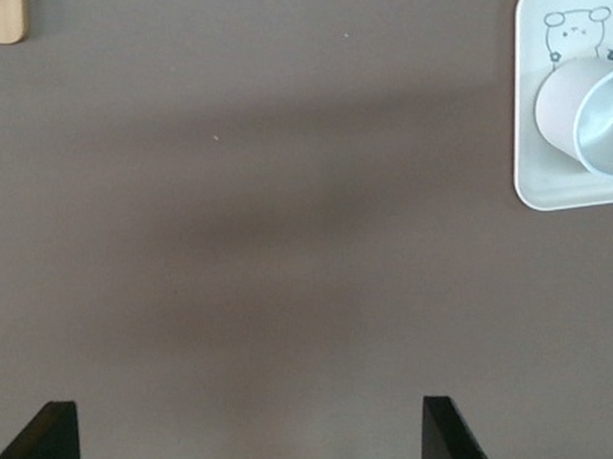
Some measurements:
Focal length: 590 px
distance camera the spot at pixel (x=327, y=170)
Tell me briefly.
About 54.4 cm from the camera.
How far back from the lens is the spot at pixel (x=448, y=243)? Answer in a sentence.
It's 58.3 cm away.
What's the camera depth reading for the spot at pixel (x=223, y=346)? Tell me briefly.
About 61.0 cm from the camera.
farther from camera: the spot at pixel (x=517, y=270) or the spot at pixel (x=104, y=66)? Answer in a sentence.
The farther one is the spot at pixel (x=517, y=270).
